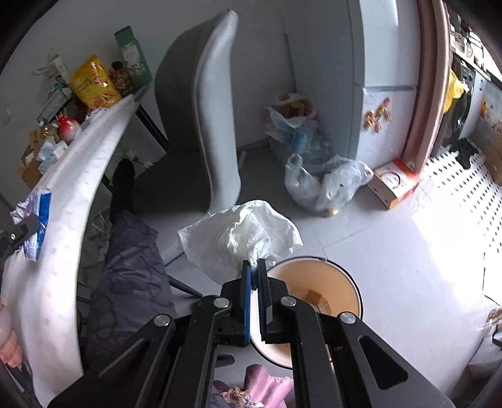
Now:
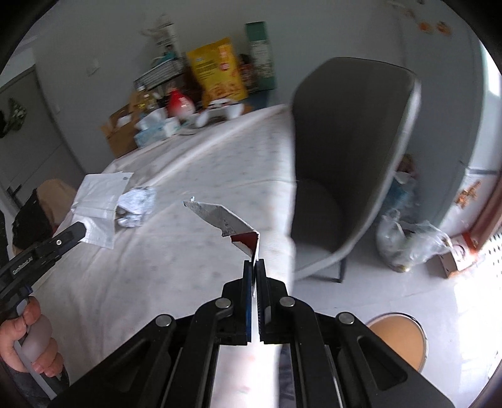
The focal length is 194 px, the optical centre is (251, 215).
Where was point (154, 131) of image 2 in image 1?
[49, 158]
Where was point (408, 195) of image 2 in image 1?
[309, 137]
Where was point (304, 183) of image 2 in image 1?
[187, 158]
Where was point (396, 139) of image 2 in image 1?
[198, 74]
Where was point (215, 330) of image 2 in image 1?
on the gripper
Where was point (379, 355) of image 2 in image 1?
on the gripper
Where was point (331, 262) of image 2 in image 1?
hidden
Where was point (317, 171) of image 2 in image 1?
[190, 142]
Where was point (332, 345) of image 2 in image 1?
on the gripper
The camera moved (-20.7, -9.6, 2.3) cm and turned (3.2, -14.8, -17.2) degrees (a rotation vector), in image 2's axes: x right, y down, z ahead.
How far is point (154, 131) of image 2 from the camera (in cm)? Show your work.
Match in image 1: (49, 158)
Lens distortion: too large to triangulate
Estimated depth ≈ 52.4 cm
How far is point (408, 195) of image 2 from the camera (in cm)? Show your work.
Match in image 1: (309, 137)
Lens distortion: too large to triangulate
Estimated depth ≈ 69.6 cm
